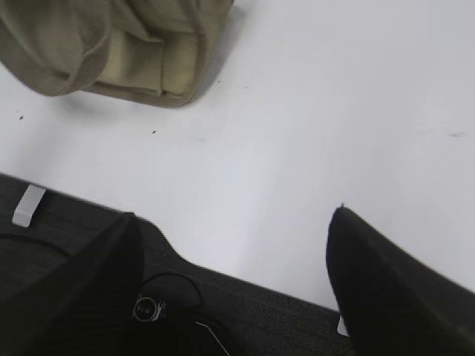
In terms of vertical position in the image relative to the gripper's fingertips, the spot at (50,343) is further down.
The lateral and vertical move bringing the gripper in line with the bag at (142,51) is 81 mm left and 28 mm up.
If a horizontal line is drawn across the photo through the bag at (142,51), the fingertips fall below it.
